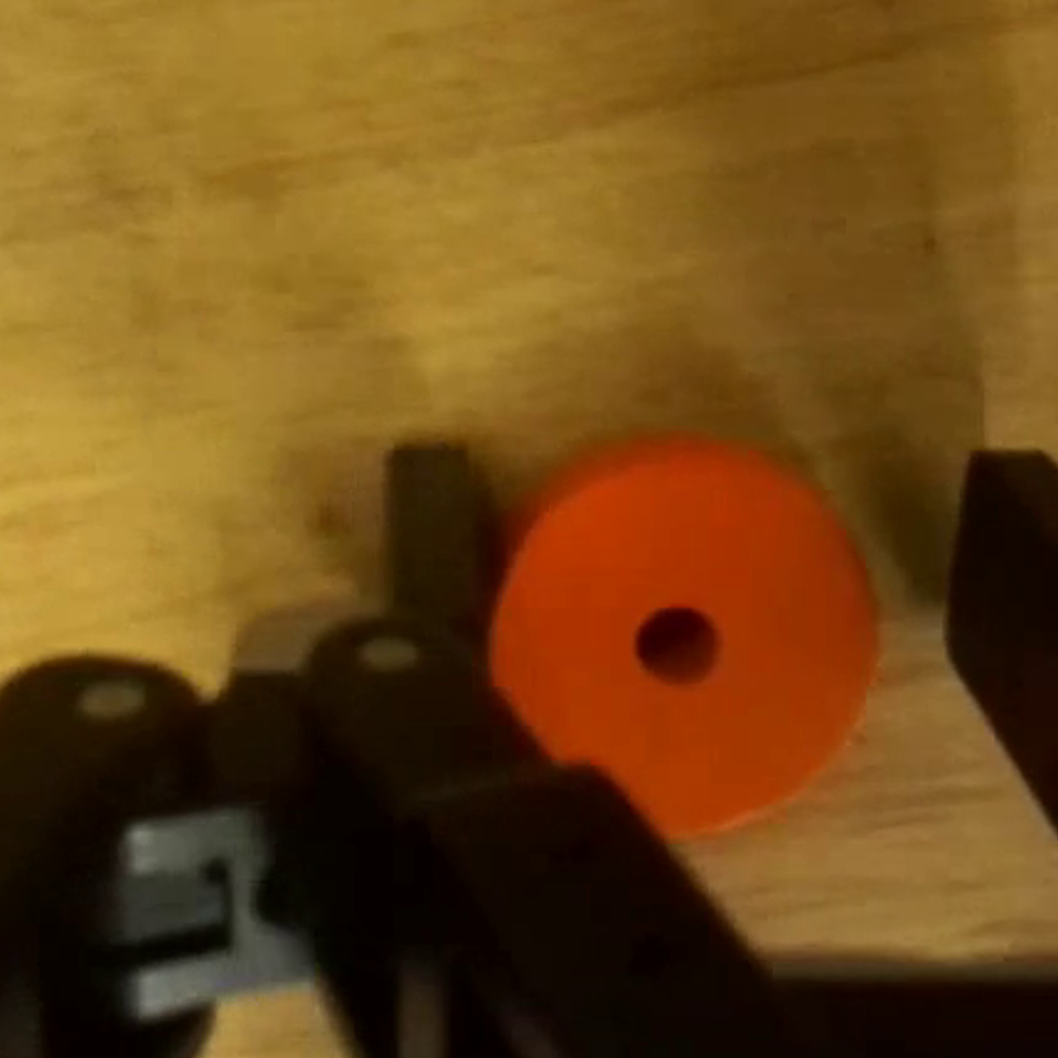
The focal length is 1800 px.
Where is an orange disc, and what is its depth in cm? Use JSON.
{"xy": [682, 616], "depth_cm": 16.4}
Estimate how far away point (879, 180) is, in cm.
16.9
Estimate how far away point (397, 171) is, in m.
0.166
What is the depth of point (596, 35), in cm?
16.6
